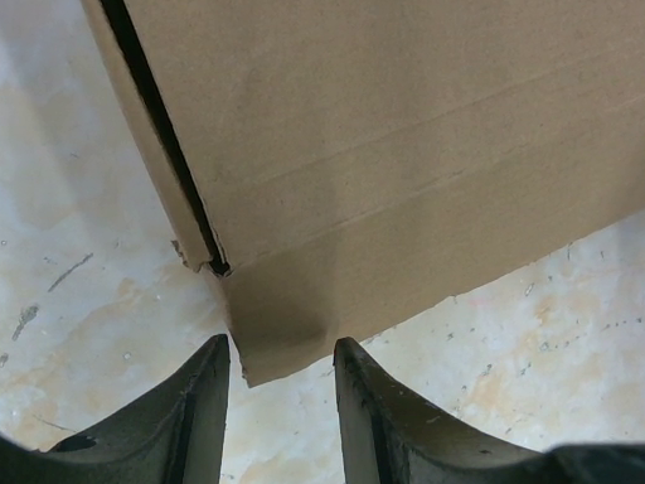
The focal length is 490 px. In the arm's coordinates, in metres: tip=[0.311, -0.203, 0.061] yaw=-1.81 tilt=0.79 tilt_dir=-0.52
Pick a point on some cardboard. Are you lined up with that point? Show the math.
Cardboard: pixel (363, 151)
Spot straight below the gripper: (287, 351)
Error right in the picture ≈ 0.016 m
Error up in the picture ≈ 0.057 m
Picture right, in the arm's axes = (cos(yaw), sin(yaw)) = (cos(-1.81), sin(-1.81)) = (-0.237, -0.972)
Picture up, in the arm's axes = (-sin(yaw), cos(yaw)) = (0.972, -0.237)
Move = error right · picture right + error up · picture up = 0.016 · (-0.237, -0.972) + 0.057 · (0.972, -0.237) = (0.052, -0.029) m
New position = tip + move = (0.311, -0.203) + (0.052, -0.029) = (0.363, -0.232) m
Length of the move = √(0.052² + (-0.029)²) = 0.060 m
Lined up (within 0.02 m)? 0.060 ≥ 0.02, so no
